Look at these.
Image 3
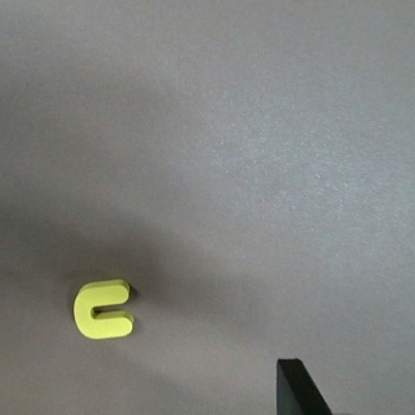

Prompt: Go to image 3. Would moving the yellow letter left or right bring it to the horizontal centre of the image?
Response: Right.

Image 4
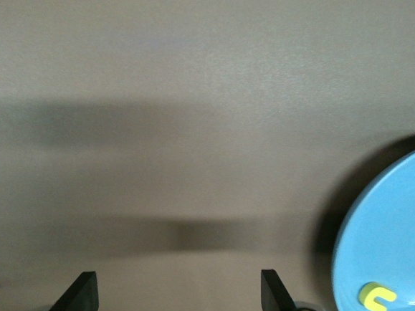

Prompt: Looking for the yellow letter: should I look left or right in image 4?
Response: Right.

